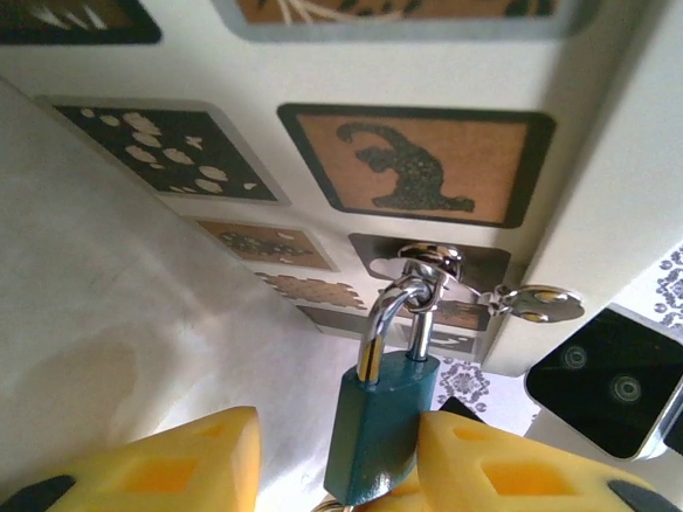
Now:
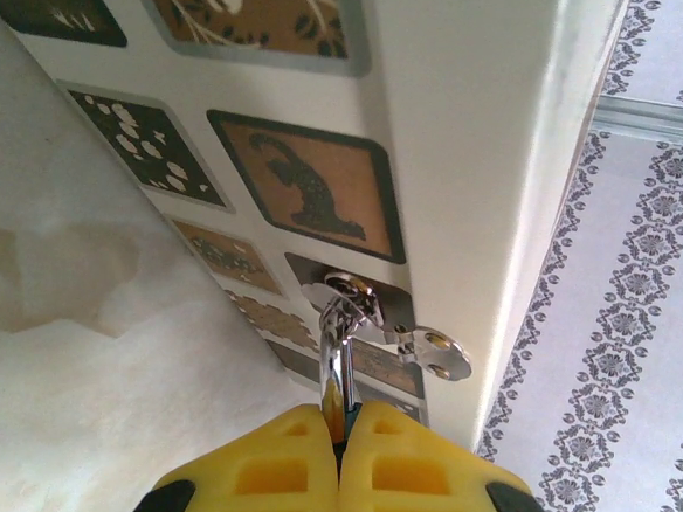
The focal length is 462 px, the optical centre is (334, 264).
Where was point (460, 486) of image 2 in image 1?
on the gripper
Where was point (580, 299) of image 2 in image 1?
hidden
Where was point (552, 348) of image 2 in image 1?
hidden
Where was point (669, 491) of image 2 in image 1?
hidden
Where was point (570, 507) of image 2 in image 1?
hidden
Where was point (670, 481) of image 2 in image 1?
hidden
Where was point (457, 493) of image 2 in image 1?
on the gripper
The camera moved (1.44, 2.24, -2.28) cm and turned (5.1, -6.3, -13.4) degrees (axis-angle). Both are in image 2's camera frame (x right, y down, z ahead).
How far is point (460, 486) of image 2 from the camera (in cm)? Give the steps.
Same point in image 1: it moves with the camera, so can't triangulate
Depth ~ 6.2 cm
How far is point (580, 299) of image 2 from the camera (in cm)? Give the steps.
Same point in image 1: hidden, so can't triangulate
Depth ~ 65.5 cm
